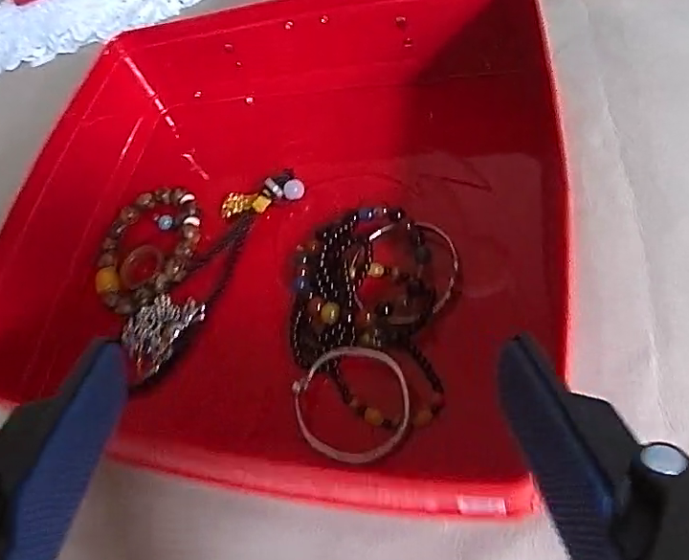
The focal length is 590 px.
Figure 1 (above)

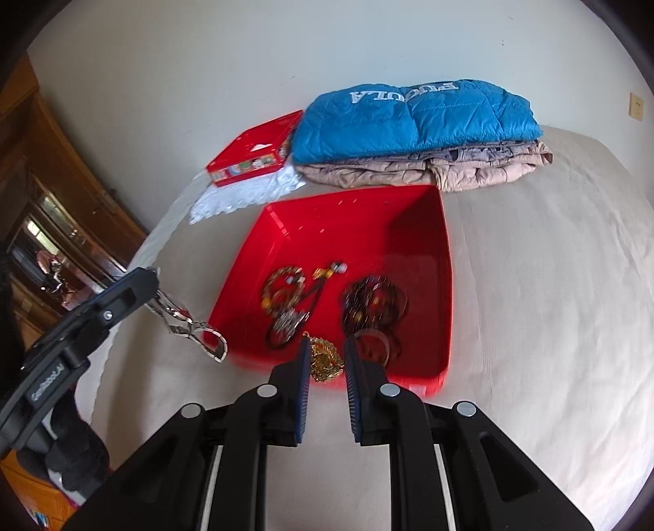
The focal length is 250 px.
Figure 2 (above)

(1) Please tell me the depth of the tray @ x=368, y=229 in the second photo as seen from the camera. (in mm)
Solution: ~354 mm.
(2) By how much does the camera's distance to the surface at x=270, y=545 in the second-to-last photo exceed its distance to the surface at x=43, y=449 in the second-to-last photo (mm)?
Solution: ~134 mm.
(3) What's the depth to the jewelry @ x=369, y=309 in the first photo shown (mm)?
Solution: ~247 mm.
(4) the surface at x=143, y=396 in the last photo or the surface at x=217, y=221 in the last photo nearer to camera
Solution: The surface at x=143, y=396 in the last photo.
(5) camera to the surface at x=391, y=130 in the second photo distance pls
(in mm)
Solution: ~354 mm.
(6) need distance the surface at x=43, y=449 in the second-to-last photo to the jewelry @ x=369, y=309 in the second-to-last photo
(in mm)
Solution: ~178 mm.
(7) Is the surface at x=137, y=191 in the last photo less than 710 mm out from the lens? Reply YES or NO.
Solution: NO.
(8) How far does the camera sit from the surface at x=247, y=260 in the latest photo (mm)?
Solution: ~326 mm.
